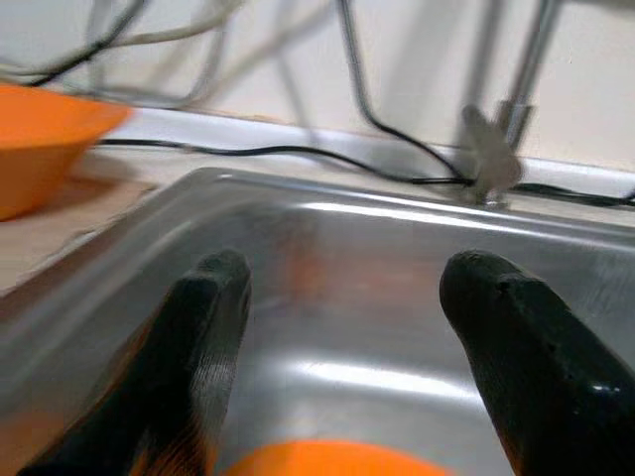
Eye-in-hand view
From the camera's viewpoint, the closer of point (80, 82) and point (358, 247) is point (358, 247).
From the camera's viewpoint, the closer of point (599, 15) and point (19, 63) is point (599, 15).
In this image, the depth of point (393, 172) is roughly 403 mm.
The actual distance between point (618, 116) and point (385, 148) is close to 227 mm.
